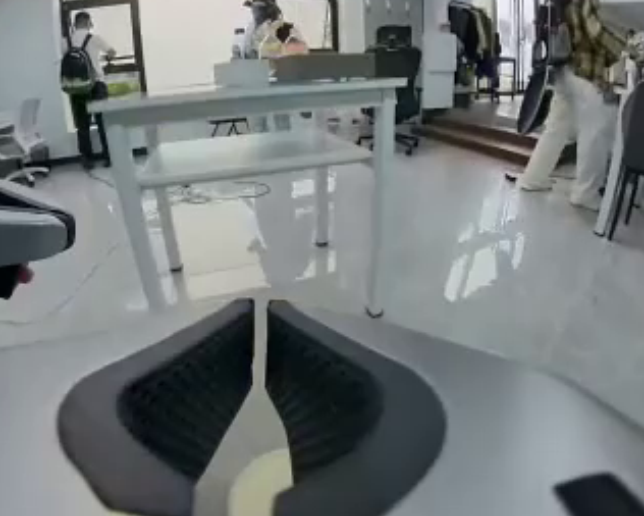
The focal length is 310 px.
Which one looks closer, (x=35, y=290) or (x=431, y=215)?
(x=35, y=290)

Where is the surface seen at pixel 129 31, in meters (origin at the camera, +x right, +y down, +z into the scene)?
(-2.231, -2.527, 2.437)

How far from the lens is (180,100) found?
53.9 cm

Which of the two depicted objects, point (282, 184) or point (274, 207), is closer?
point (274, 207)

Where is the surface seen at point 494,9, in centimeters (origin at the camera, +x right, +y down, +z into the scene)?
(343.4, -416.3, 415.2)

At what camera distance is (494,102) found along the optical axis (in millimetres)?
4469

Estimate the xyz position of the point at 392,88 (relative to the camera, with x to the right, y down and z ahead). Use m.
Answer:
(0.199, -0.423, 0.715)

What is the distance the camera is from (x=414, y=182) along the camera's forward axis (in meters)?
2.268

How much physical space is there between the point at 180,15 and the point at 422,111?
3438 mm

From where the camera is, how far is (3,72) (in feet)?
6.009

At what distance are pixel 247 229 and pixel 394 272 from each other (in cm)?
79.9

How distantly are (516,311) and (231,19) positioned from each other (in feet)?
12.833

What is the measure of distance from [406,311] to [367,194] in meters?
1.100

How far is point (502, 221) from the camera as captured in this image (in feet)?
5.621

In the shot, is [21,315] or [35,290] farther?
[35,290]

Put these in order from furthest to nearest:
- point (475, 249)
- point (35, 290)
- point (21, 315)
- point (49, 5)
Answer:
point (49, 5)
point (475, 249)
point (35, 290)
point (21, 315)

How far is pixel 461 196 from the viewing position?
6.597 feet

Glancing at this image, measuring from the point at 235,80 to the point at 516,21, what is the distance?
679.8cm

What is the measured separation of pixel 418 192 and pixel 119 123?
192.5 cm

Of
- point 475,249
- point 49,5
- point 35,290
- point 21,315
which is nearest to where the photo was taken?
point 21,315

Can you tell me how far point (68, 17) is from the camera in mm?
2018

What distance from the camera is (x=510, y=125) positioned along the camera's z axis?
3013mm

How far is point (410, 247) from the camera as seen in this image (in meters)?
1.520
